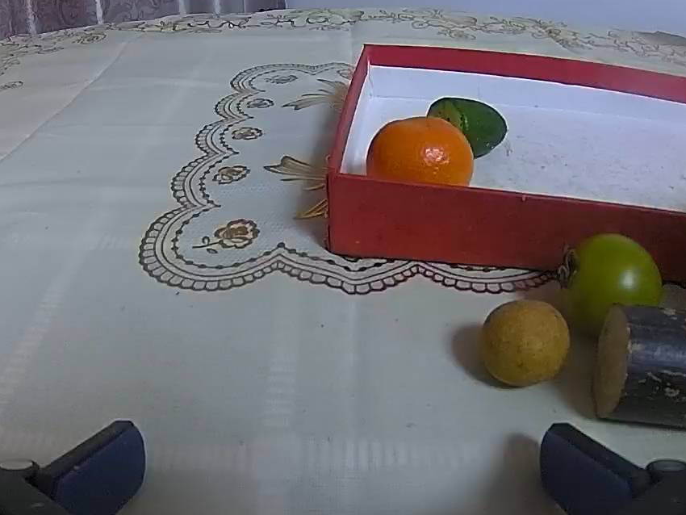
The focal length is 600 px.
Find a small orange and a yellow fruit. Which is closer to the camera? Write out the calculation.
Small orange: pixel (421, 149), depth ≈ 22.9 cm
Yellow fruit: pixel (524, 335), depth ≈ 16.1 cm
Depths: 16.1 < 22.9
Closer: yellow fruit
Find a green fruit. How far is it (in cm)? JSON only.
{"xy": [609, 270], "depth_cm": 17.6}
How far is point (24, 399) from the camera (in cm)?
16.3
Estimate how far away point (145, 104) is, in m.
0.37
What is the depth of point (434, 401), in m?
0.17
